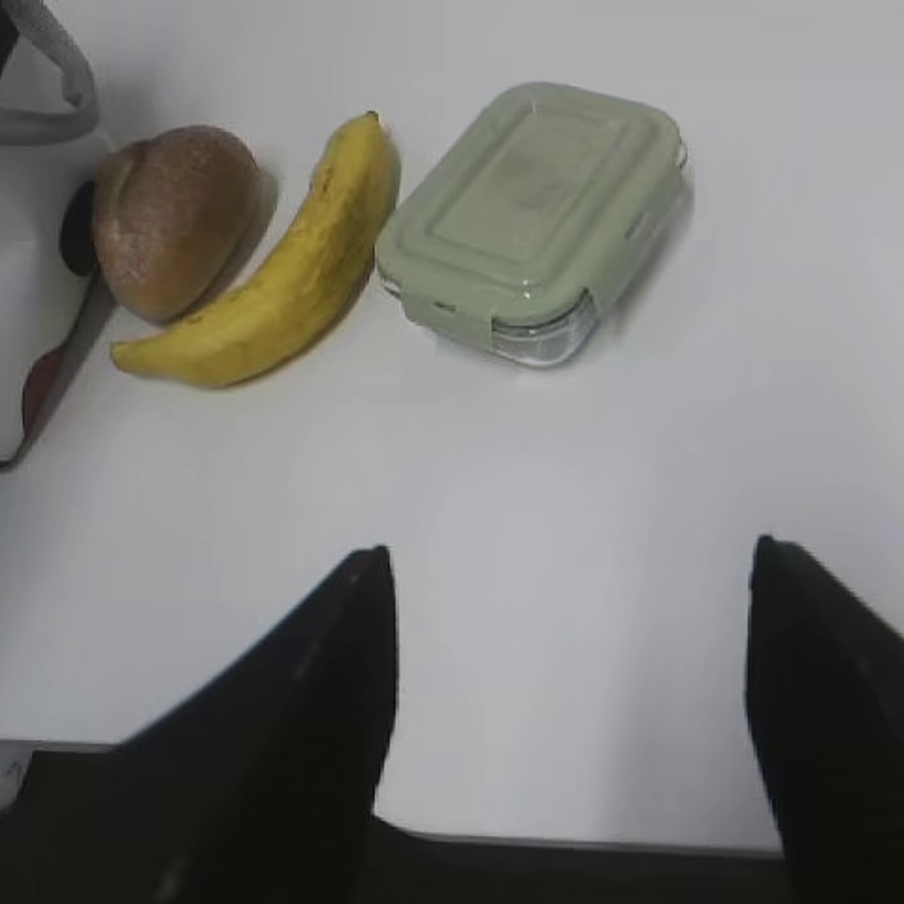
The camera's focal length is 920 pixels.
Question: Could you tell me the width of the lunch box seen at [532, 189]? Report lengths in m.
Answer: 0.108 m

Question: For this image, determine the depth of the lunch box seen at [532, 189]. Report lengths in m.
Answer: Depth: 0.406 m.

